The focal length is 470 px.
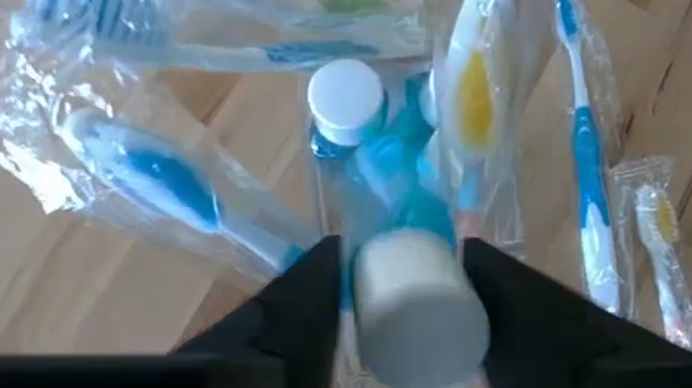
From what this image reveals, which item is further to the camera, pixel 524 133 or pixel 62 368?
pixel 524 133

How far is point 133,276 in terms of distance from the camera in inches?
8.91

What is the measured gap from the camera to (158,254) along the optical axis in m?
0.228

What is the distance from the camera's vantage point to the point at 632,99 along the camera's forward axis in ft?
0.774

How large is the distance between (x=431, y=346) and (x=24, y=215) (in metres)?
0.224

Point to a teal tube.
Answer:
(406, 298)

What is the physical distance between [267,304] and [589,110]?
0.717 ft

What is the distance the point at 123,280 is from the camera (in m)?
0.226

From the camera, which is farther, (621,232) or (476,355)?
(621,232)

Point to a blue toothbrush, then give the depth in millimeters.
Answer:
(584, 134), 232 millimeters

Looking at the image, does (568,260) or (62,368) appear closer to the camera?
(62,368)

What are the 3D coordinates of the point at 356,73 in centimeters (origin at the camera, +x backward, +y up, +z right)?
(-14.7, 3.8, 0.4)

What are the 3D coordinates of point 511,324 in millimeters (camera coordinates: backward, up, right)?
(-76, -21, 27)

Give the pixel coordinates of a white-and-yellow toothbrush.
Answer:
(473, 76)

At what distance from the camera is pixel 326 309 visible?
0.081 meters

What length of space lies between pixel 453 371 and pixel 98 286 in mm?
196

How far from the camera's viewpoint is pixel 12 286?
225mm

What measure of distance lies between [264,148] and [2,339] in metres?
0.150

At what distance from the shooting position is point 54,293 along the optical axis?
225 millimetres

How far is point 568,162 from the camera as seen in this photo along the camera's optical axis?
0.764 feet
